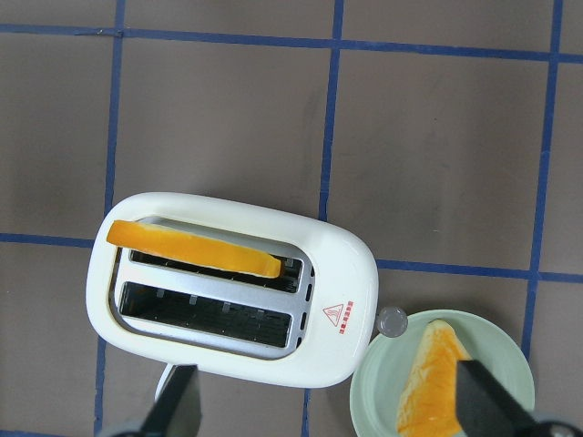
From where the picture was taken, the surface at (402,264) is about 472 millimetres away.
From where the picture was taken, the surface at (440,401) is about 429 millimetres away.
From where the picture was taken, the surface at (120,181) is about 480 millimetres away.
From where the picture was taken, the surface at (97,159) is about 480 millimetres away.
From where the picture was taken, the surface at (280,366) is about 312 millimetres away.
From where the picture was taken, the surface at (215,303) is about 343 millimetres away.
